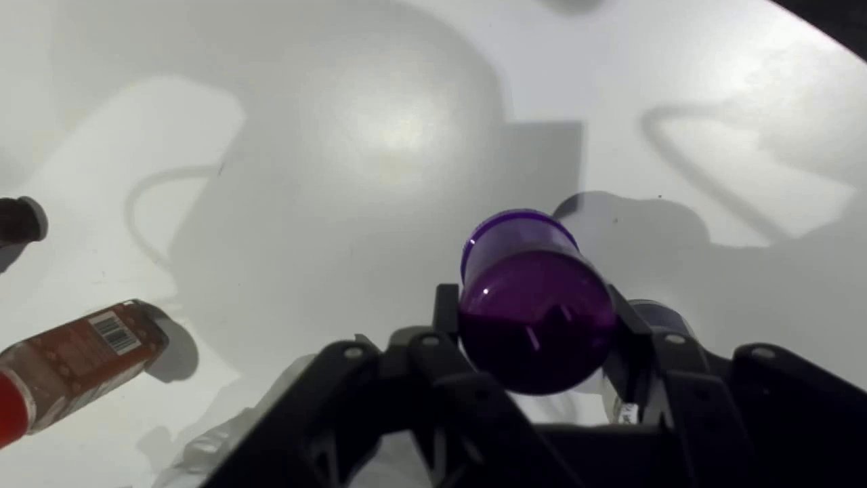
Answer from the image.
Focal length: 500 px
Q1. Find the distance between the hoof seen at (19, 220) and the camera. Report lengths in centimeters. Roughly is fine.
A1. Looks like 34cm.

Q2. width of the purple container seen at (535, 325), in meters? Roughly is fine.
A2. I'd estimate 0.04m.

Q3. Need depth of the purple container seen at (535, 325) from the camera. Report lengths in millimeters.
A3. 136mm.

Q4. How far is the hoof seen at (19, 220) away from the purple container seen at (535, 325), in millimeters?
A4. About 377mm.

